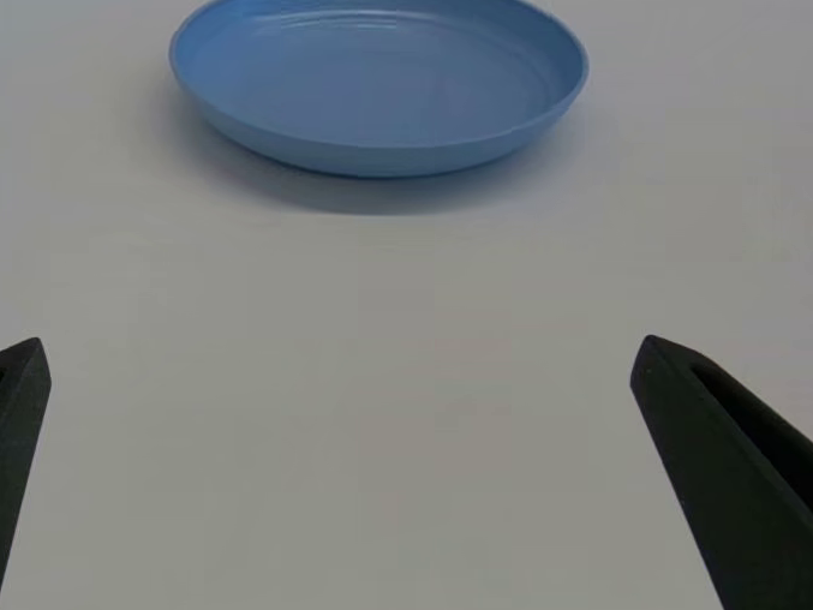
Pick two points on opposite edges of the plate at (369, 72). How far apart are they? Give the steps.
Real size ≈ 19.6 cm
Opposite edges: (175, 75), (586, 75)
Size in the image = 586 - 175 = 411 px
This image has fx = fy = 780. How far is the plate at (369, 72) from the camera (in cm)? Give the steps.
Distance = focal length · real size / size in the image = 780 · 19.6 / 411 = 37.2 cm
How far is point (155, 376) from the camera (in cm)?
26.1
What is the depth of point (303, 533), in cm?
21.6
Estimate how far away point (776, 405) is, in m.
0.250
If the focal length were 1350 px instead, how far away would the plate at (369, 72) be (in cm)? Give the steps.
Distance = focal length · real size / size in the image = 1350 · 19.6 / 411 = 64.4 cm
